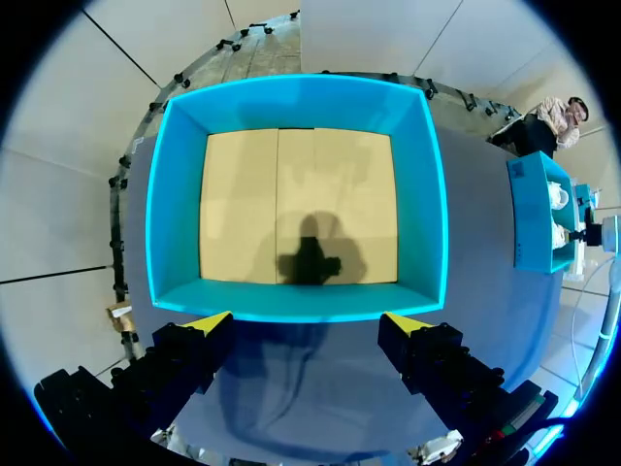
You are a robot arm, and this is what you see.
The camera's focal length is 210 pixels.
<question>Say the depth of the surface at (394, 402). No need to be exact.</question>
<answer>Approx. 34 centimetres.</answer>
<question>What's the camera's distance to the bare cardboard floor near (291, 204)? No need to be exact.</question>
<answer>Approx. 34 centimetres.</answer>
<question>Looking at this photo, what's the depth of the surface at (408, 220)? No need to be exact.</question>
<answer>Approx. 30 centimetres.</answer>
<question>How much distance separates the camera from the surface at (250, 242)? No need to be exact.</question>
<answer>Approx. 34 centimetres.</answer>
